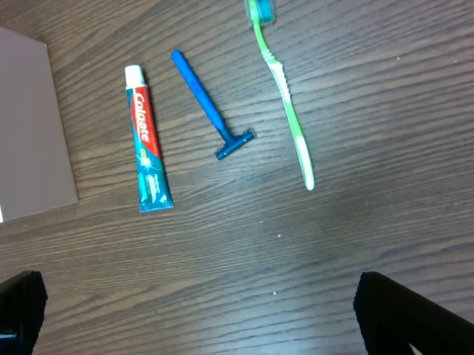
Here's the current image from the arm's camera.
Question: Suppose a haze effect is added that grows stronger toward the bottom of the picture; which of the blue handle or the toothpaste tube looks hazier?
Answer: the toothpaste tube

Question: Turn the image upside down: which of the toothpaste tube or the blue handle would now appear higher?
Answer: the toothpaste tube

Question: Is the horizontal gap from the toothpaste tube to the left edge bigger than half the image width?
Answer: no

Question: If a pan meant to centre the toothpaste tube went the right way but far too far, which edge of the view would the toothpaste tube drift toward, left or right?
Answer: right

